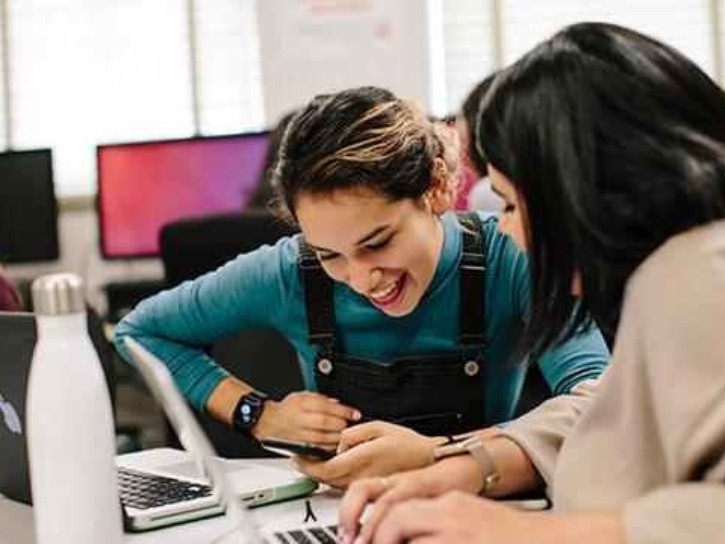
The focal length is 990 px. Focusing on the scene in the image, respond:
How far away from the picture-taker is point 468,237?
1393mm

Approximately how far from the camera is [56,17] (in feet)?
13.1

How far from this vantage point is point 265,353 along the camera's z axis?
1.72 m

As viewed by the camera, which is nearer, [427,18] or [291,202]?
[291,202]

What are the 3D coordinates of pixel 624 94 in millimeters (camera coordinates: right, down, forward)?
(194, -131, 730)

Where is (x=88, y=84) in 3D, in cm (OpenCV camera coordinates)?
(-109, -75, 398)

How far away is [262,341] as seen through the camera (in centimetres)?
171

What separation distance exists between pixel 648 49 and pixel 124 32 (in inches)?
136

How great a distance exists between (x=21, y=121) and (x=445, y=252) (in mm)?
3122

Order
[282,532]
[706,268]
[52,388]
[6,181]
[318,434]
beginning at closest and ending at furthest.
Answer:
[706,268], [52,388], [282,532], [318,434], [6,181]

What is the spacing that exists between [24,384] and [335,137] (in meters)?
0.50

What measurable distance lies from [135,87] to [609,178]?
346 centimetres

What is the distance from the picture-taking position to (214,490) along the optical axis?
1037 mm

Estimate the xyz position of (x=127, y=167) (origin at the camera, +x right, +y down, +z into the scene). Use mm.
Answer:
(-807, -360, 3444)

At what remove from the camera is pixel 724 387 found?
0.61 m

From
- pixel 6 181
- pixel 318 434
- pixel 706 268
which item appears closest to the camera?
pixel 706 268

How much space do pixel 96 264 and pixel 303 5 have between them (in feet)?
4.07

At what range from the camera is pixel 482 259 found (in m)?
1.37

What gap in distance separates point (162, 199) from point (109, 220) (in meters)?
0.22

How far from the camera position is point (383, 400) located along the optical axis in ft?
4.48

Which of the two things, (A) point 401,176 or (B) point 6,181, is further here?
(B) point 6,181

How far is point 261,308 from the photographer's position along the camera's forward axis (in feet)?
4.78

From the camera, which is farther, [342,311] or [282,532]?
[342,311]
